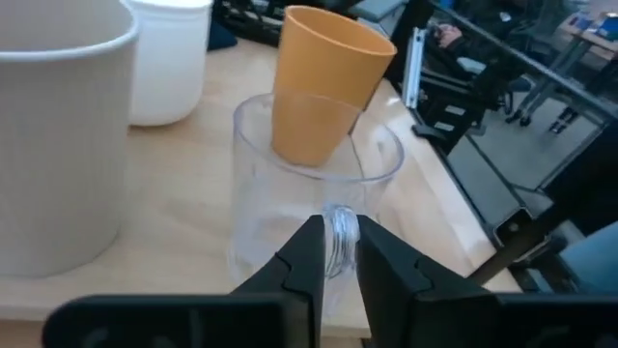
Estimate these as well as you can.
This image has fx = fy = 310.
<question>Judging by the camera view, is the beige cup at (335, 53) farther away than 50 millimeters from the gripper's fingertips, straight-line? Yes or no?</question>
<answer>Yes.</answer>
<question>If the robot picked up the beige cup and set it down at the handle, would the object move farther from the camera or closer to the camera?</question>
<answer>Closer.</answer>
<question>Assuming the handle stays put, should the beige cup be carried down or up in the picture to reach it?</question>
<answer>Down.</answer>
